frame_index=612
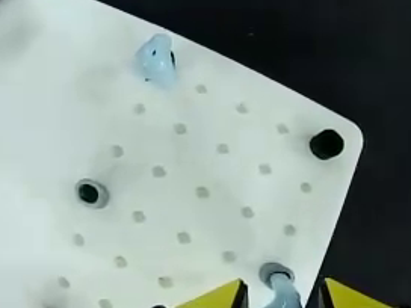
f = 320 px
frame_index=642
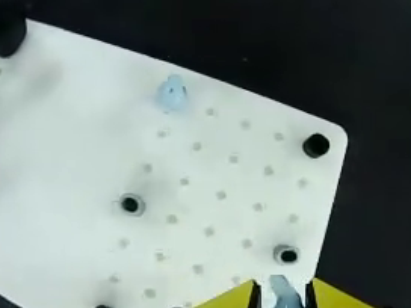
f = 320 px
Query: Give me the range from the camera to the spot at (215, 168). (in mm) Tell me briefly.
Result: Its depth is about 165 mm.
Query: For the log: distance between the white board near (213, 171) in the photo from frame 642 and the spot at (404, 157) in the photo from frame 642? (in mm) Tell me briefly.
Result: Close to 123 mm.
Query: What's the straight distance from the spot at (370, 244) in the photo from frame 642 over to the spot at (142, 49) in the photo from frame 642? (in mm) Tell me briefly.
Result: It's about 181 mm.
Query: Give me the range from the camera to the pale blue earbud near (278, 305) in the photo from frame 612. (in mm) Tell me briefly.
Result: That's 91 mm.
